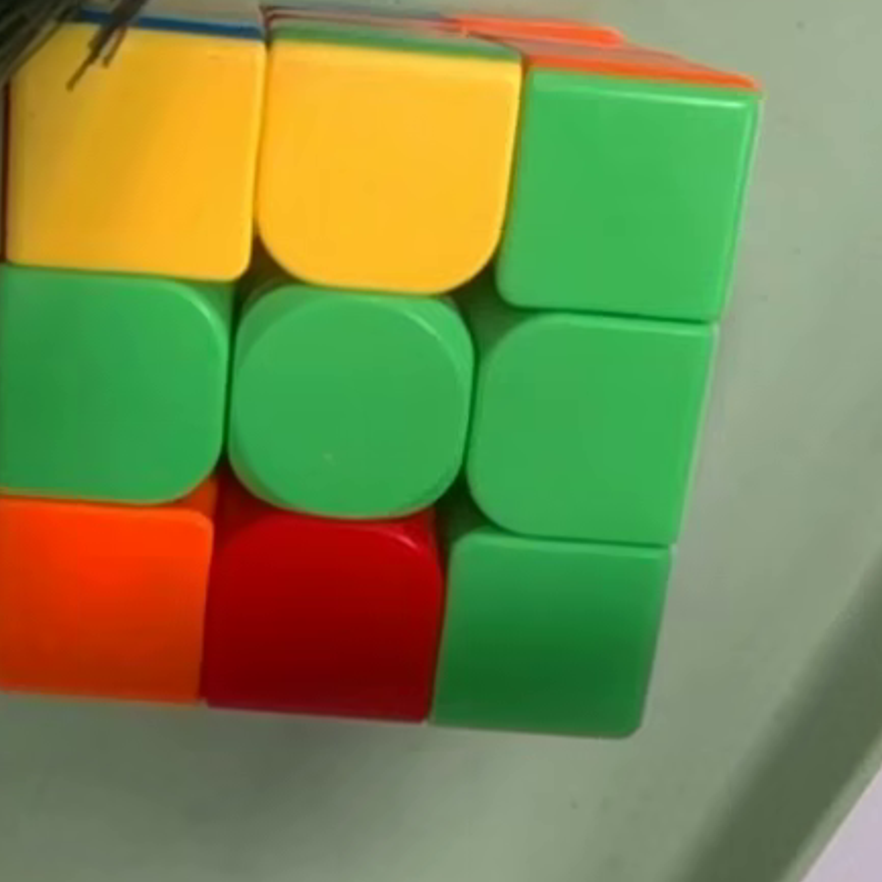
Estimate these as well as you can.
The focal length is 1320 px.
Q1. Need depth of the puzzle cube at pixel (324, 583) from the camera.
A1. Estimated at 4.1 inches.

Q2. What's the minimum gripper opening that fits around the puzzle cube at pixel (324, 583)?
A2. Approximately 0.7 inches.

